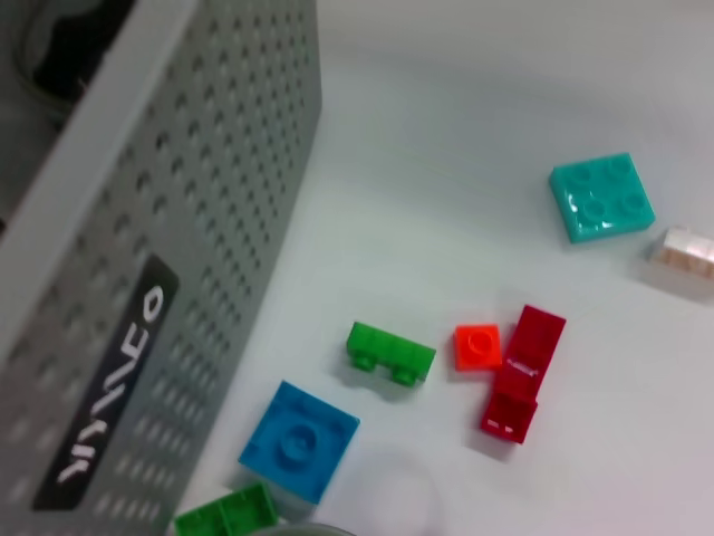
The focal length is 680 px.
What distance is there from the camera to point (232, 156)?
0.185m

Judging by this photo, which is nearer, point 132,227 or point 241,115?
point 132,227

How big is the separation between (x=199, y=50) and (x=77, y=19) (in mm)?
164

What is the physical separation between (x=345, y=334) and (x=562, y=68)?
6.18 inches

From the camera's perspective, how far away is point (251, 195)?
0.211 m

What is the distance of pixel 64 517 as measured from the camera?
0.151 meters

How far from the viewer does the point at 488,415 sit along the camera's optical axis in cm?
24.1

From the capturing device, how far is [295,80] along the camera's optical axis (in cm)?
22.8

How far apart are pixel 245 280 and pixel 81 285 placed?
9.8 cm

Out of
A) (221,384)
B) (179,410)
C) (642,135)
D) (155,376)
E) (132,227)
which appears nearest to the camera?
(132,227)

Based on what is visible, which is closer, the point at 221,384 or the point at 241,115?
the point at 241,115

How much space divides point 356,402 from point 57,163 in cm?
16.6

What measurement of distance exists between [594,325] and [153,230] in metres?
0.180

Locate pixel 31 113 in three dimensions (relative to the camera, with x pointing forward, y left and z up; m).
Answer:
(0.300, 0.139, 0.070)

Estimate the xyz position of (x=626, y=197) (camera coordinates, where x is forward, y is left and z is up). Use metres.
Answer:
(0.271, -0.110, 0.030)

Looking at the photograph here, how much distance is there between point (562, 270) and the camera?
0.271 meters

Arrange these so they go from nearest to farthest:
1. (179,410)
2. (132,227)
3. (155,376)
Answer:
(132,227) < (155,376) < (179,410)

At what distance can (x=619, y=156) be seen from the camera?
27.8cm

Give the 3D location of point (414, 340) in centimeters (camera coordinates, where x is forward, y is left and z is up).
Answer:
(26.2, -2.5, -2.6)

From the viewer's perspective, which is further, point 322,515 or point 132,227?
point 322,515

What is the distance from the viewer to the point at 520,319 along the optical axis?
9.85 inches

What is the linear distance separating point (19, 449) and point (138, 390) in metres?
0.043

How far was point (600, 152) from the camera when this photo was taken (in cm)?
29.0
